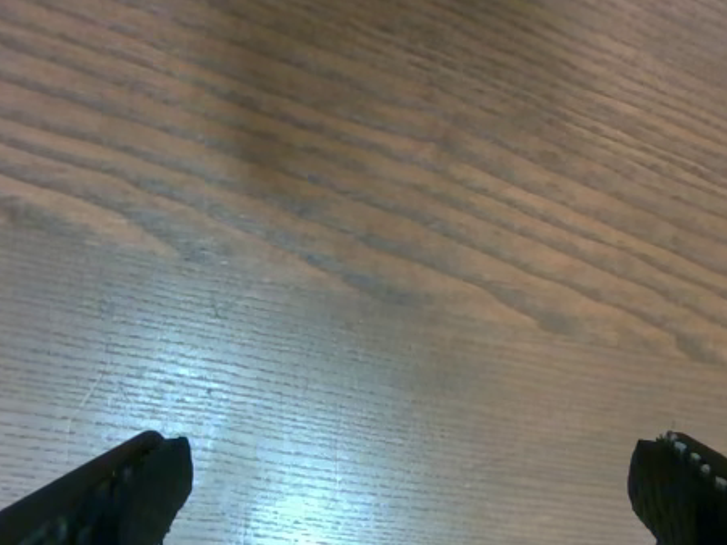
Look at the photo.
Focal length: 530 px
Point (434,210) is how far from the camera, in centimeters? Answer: Around 22.7 centimeters.
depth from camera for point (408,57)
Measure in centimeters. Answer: Around 21.5 centimeters.
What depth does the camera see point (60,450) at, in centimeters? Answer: Around 22.2 centimeters.
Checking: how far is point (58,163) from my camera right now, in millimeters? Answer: Around 205 millimeters.
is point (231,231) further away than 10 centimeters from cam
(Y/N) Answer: Y.
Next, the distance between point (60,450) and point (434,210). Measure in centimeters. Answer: Around 18.2 centimeters.
